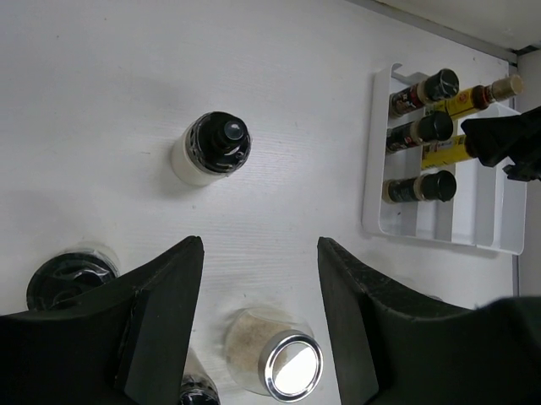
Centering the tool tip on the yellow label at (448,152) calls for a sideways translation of 26.4 cm to the right.
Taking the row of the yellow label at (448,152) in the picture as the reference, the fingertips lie below it.
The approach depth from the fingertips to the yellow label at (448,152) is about 28.3 cm.
